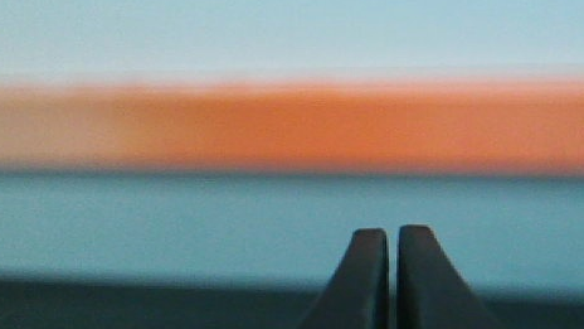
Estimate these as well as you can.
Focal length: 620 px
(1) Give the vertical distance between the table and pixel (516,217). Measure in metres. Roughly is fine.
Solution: 0.06 meters.
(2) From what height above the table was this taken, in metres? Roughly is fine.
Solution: 0.24 meters.
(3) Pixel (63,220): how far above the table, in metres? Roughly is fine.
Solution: 0.05 meters.
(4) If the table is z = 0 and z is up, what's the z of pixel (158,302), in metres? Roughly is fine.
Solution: 0.00 meters.
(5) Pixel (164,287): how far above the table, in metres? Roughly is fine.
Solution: 0.00 meters.
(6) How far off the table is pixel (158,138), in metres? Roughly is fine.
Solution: 0.13 meters.
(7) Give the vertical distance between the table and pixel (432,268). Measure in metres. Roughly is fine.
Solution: 0.20 meters.
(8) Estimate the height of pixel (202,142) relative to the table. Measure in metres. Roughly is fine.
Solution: 0.12 meters.
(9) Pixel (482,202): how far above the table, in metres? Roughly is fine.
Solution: 0.07 meters.
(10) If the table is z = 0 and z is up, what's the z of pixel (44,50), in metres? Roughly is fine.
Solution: 0.19 meters.
